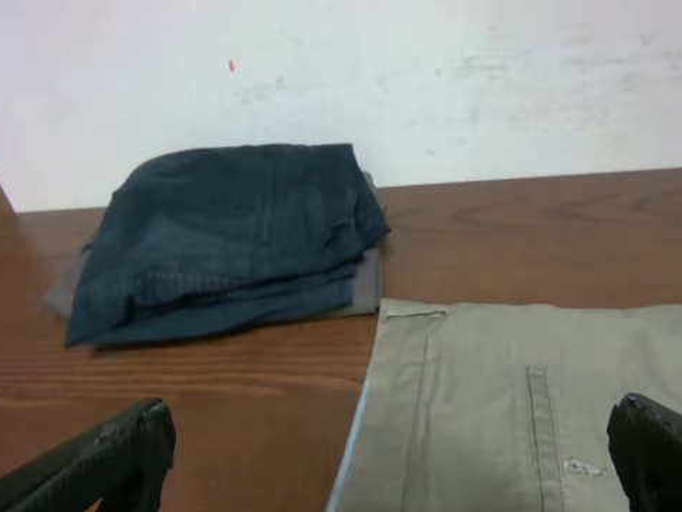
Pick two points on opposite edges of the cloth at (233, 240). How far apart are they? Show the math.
Actual size ≈ 26.1 cm
Opposite edges: (90, 251), (388, 230)
Size in the image = √((388 − 90)² + (251 − 230)²) = 299 px
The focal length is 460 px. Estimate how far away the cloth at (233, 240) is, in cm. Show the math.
Distance from the camera = focal length × actual size ÷ size in the image = 460 × 26.1 ÷ 299 = 40.2 cm
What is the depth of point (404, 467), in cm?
26.9
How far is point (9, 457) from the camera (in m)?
0.294
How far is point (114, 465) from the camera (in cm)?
7.6
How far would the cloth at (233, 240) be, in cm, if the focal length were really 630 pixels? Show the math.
Distance from the camera = focal length × actual size ÷ size in the image = 630 × 26.1 ÷ 299 = 55.0 cm
